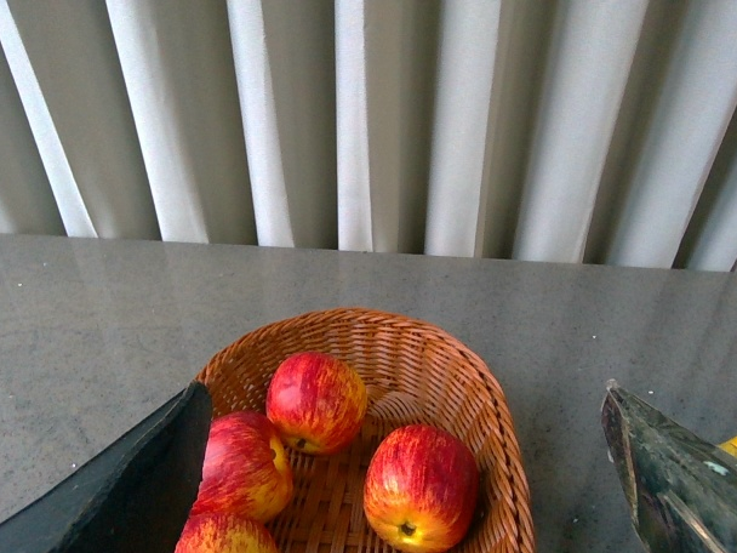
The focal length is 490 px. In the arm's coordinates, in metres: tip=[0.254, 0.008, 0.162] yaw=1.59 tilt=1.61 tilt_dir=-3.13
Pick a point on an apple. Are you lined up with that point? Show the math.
Apple: at (422, 479)
Going straight down, the gripper lands: below the image
Error right in the image ≈ 0.031 m
Error up in the image ≈ 0.113 m
Image right, in the arm's axes = (cos(yaw), sin(yaw)) = (cos(1.59), sin(1.59)) = (-0.019, 1.000)
Image up, in the arm's axes = (-sin(yaw), cos(yaw)) = (-1.000, -0.019)
Move = error right · image right + error up · image up = 0.031 · (-0.019, 1.000) + 0.113 · (-1.000, -0.019) = (-0.114, 0.029) m
New position = tip + move = (0.254, 0.008) + (-0.114, 0.029) = (0.140, 0.037) m
Length of the move = √((-0.114)² + 0.029²) = 0.118 m
Lined up (within 0.02 m)? 0.118 ≥ 0.02, so no
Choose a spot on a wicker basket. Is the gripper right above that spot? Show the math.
Wicker basket: at (422, 375)
Going straight down, the gripper lands: below the image
Error right in the image ≈ 0.052 m
Error up in the image ≈ 0.258 m
Image right, in the arm's axes = (cos(yaw), sin(yaw)) = (cos(1.59), sin(1.59)) = (-0.019, 1.000)
Image up, in the arm's axes = (-sin(yaw), cos(yaw)) = (-1.000, -0.019)
Move = error right · image right + error up · image up = 0.052 · (-0.019, 1.000) + 0.258 · (-1.000, -0.019) = (-0.259, 0.047) m
New position = tip + move = (0.254, 0.008) + (-0.259, 0.047) = (-0.005, 0.055) m
Length of the move = √((-0.259)² + 0.047²) = 0.263 m
Lined up (within 0.02 m)? 0.263 ≥ 0.02, so no
